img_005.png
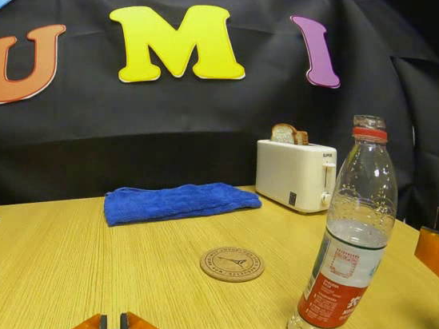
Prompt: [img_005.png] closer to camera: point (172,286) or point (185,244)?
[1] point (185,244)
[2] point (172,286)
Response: 2

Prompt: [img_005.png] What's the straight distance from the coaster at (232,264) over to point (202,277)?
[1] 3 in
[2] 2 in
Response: 2

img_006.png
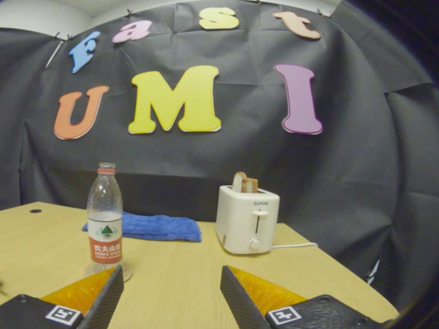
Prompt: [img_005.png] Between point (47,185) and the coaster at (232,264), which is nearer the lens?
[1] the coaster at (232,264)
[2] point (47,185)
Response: 1

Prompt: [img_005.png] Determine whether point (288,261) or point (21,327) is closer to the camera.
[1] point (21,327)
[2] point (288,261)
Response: 1

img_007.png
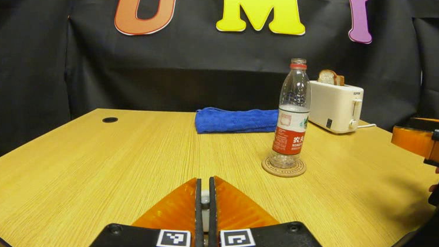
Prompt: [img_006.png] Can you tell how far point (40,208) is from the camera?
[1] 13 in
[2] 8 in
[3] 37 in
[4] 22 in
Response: 4

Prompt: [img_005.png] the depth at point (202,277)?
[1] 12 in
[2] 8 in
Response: 1

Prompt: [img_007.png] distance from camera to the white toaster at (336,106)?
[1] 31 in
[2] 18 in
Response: 2

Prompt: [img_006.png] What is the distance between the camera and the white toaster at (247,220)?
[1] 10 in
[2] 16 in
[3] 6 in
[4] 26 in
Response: 2

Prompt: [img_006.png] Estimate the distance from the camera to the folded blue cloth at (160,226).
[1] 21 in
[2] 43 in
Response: 1

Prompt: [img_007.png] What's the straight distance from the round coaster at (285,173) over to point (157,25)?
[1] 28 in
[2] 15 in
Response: 1

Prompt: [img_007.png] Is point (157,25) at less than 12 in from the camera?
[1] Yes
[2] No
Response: 2

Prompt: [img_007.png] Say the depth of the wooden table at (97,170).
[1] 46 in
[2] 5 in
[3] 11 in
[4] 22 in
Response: 3

